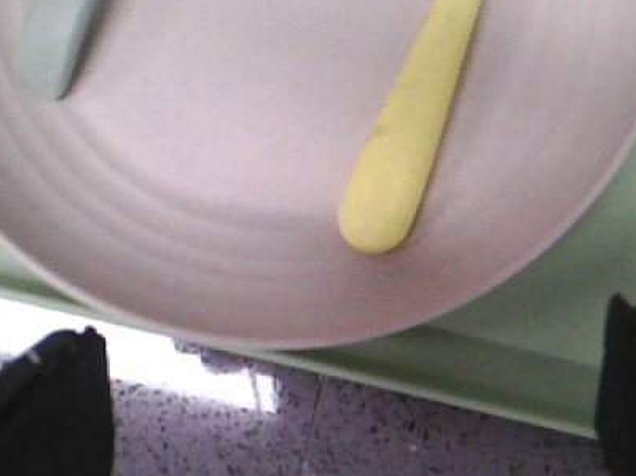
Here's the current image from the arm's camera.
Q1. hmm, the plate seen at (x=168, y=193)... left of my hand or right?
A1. left

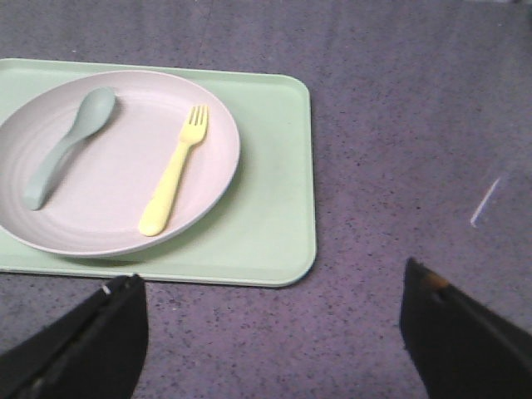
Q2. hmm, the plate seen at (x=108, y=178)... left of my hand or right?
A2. left

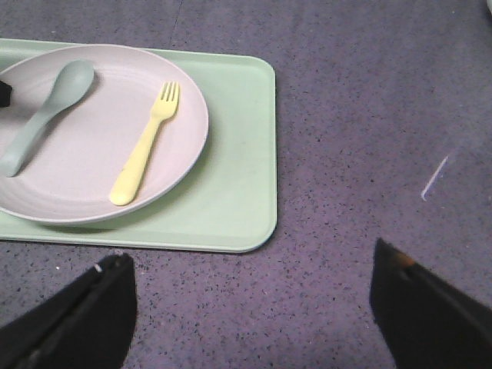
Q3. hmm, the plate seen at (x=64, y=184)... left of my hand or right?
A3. left

